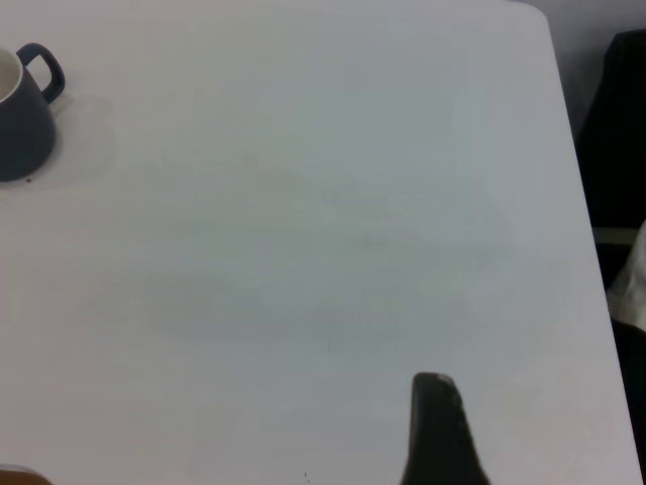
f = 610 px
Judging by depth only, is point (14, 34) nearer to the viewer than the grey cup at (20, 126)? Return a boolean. false
